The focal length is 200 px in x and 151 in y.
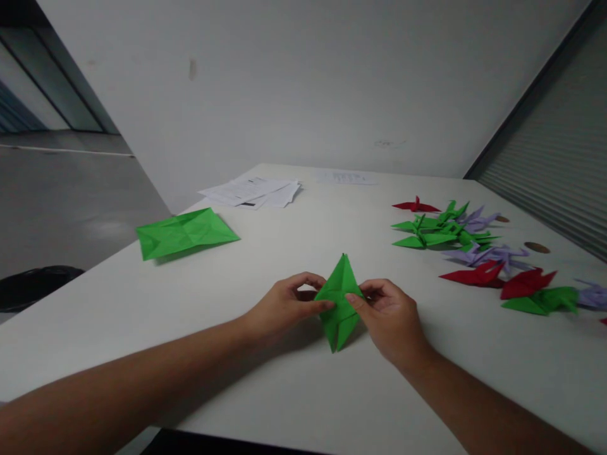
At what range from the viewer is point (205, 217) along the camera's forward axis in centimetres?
59.1

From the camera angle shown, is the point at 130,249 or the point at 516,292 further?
the point at 130,249

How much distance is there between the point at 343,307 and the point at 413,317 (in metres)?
0.093

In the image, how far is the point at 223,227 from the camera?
0.560 m

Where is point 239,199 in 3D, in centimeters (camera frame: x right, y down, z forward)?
(-21.8, -12.7, 70.5)

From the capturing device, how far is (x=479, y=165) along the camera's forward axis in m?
0.979

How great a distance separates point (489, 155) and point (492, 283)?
3.282 feet

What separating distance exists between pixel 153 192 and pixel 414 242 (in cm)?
161.9

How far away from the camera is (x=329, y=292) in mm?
295

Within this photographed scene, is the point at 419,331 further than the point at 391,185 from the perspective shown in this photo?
No

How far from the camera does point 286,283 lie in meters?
0.294

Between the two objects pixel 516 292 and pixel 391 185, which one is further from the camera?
pixel 391 185

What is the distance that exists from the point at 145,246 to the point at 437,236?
0.698 meters

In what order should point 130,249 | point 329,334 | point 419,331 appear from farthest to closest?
1. point 130,249
2. point 329,334
3. point 419,331

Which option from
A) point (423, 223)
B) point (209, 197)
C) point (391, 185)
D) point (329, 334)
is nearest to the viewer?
point (329, 334)

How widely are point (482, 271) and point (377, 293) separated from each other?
26.6 cm

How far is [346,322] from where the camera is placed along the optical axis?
0.288m

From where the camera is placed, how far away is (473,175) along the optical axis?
1.011m

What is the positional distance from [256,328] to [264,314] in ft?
0.078

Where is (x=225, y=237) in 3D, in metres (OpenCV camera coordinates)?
(-0.196, 0.035, 0.521)

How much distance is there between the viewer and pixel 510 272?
1.359 ft

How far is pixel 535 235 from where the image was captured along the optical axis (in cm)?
56.2

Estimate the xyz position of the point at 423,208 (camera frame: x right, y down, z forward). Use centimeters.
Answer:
(40.0, -8.5, 63.9)
